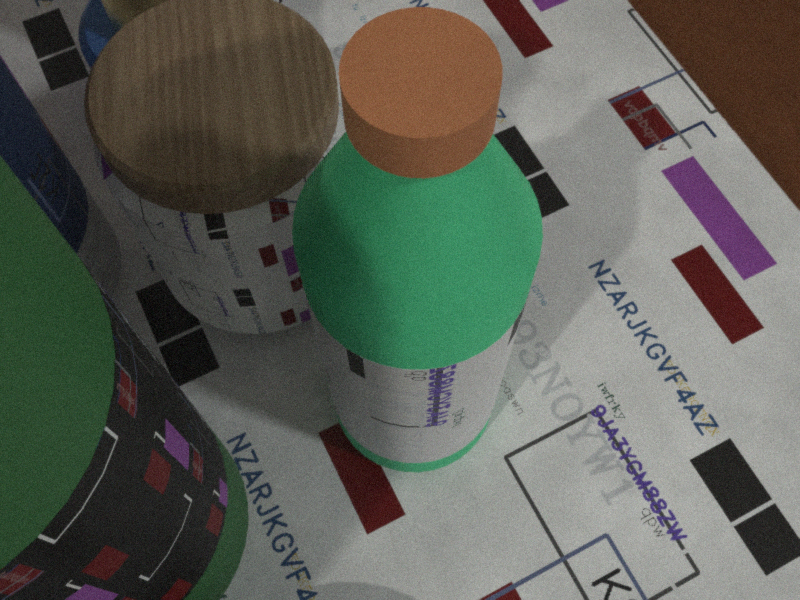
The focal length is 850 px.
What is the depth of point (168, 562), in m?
0.227
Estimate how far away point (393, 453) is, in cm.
29.2
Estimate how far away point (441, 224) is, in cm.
17.4
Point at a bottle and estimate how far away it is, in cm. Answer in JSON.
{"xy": [417, 240], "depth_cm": 17.6}
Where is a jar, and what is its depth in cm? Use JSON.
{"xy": [217, 149], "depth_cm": 24.8}
